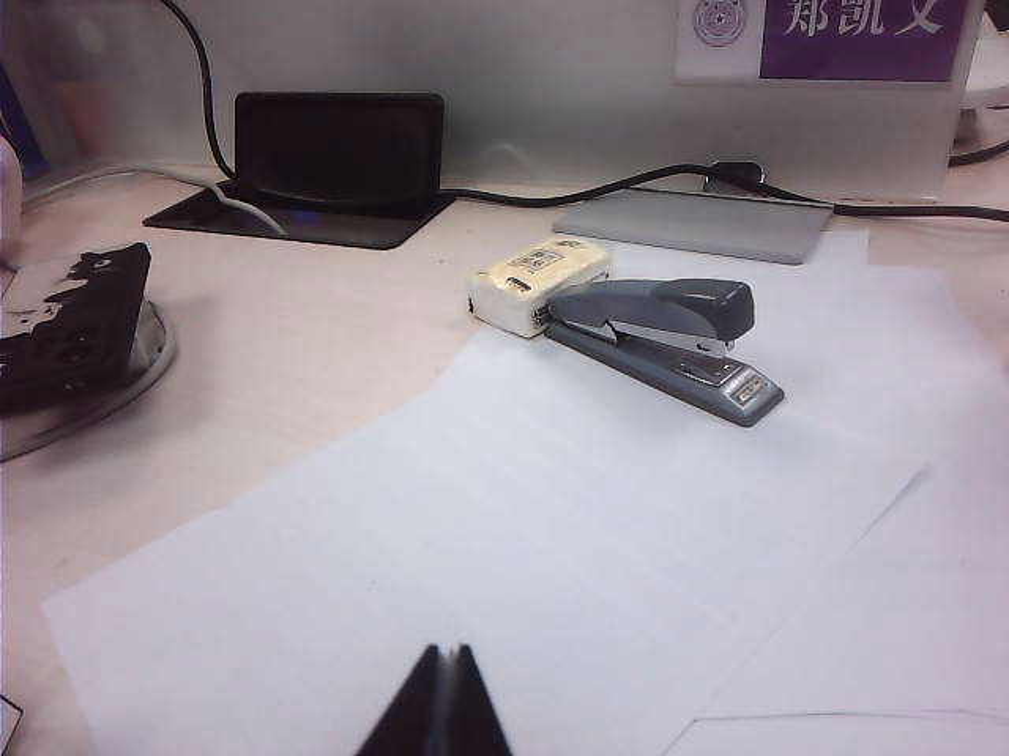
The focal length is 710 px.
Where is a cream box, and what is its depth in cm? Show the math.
Position in the image: (533, 279)
Endpoints: (478, 317), (609, 254)
Size in the image = sqrt((609 - 478)^2 + (317 - 254)^2) = 145 px
True size: about 8.9 cm
Distance = focal length * true size / size in the image = 710 * 8.9 / 145 = 43.6 cm
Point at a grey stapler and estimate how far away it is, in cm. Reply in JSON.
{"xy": [670, 337], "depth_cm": 35.6}
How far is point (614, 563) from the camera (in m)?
0.28
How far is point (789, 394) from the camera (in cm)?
35.4
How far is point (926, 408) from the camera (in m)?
0.34
